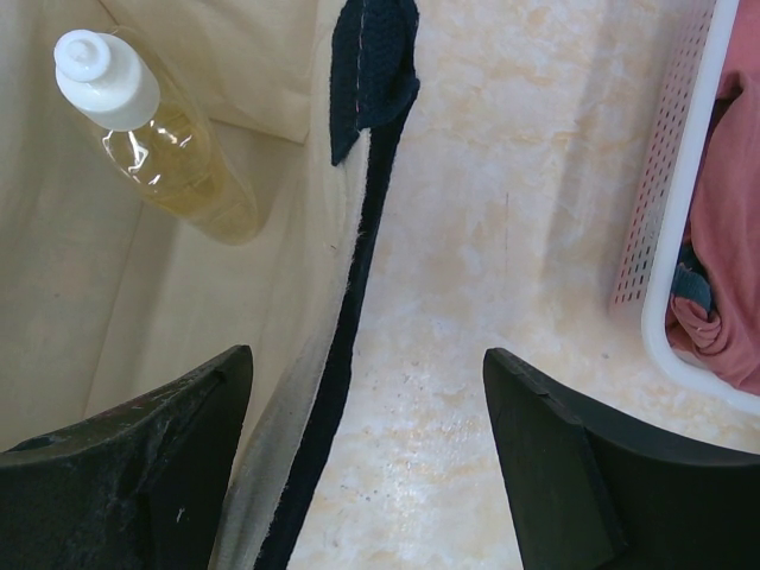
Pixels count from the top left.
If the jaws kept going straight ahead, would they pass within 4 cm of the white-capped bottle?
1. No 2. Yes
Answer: 1
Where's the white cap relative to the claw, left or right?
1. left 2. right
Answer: 1
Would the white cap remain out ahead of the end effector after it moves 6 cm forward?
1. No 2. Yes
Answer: 2
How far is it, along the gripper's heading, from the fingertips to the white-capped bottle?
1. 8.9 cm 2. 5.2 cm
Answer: 1
